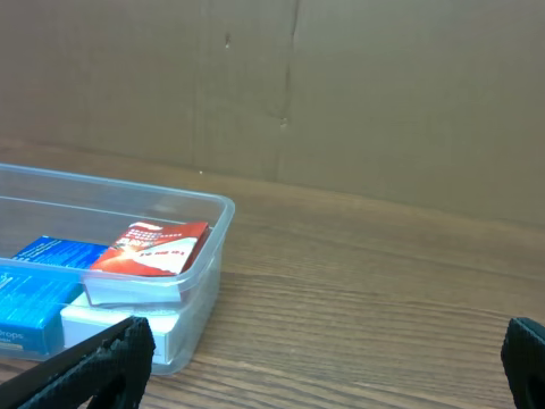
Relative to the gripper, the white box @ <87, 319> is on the left.
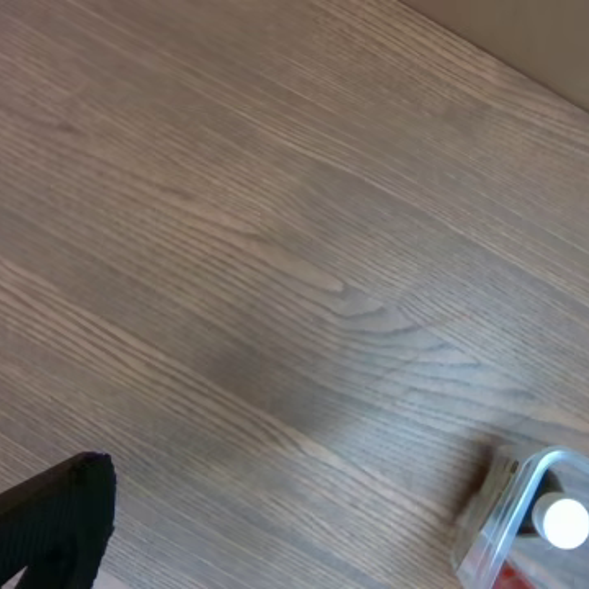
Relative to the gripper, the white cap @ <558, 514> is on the right.
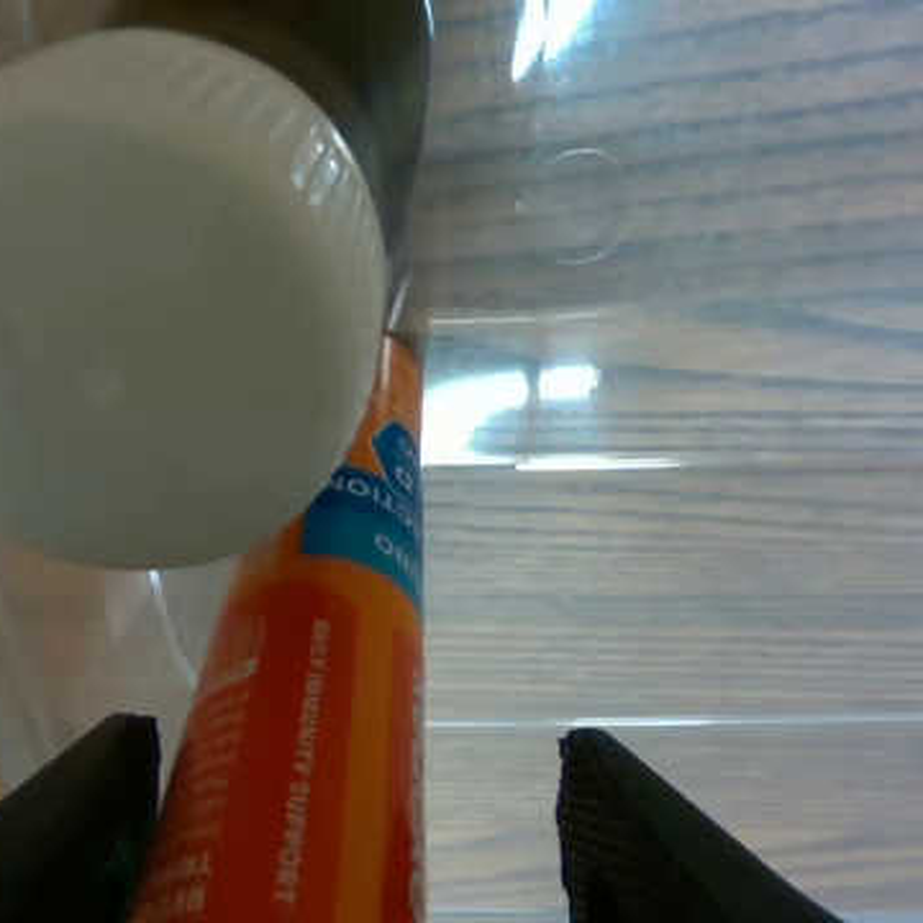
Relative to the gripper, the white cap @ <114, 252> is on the left.
